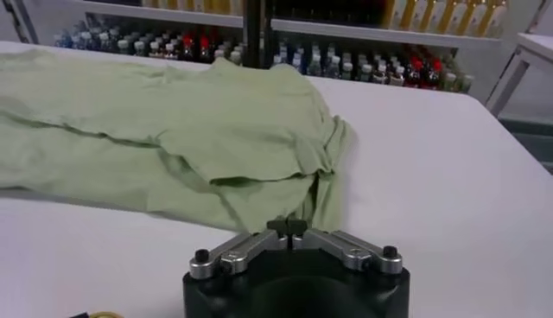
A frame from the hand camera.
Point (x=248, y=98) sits 42.6 centimetres from the camera.
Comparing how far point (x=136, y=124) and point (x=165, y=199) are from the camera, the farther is point (x=136, y=124).
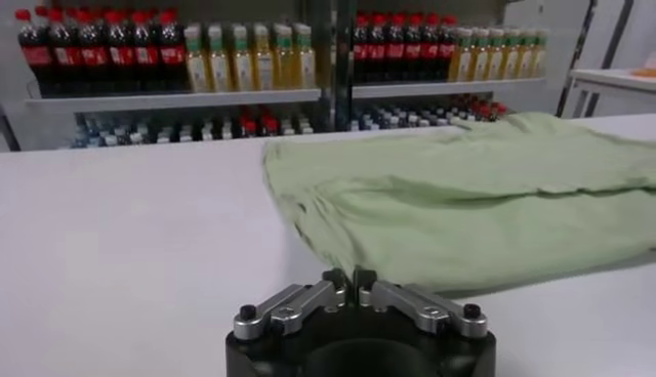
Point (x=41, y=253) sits 26.6 centimetres from the camera.
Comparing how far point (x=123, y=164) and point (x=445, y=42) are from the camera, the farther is point (x=445, y=42).
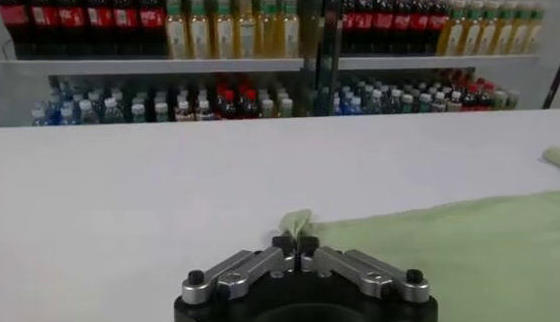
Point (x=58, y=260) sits 21.0 centimetres from the camera.
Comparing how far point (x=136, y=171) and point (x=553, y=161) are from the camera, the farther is point (x=553, y=161).
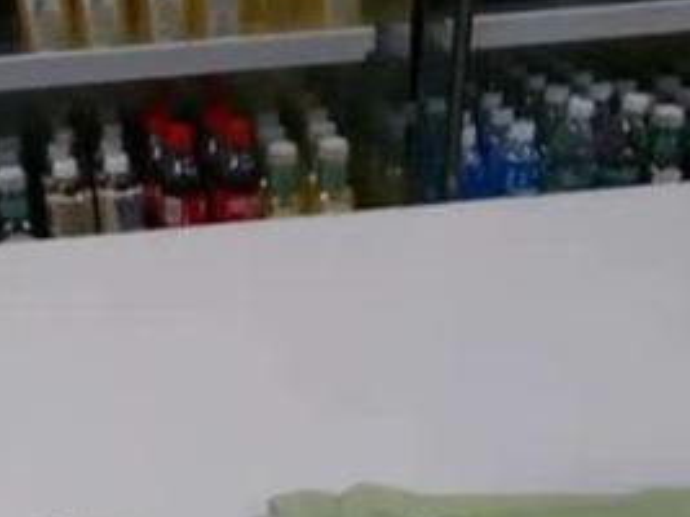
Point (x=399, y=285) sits 35.9 centimetres from the camera.
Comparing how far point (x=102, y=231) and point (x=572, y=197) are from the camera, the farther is point (x=102, y=231).
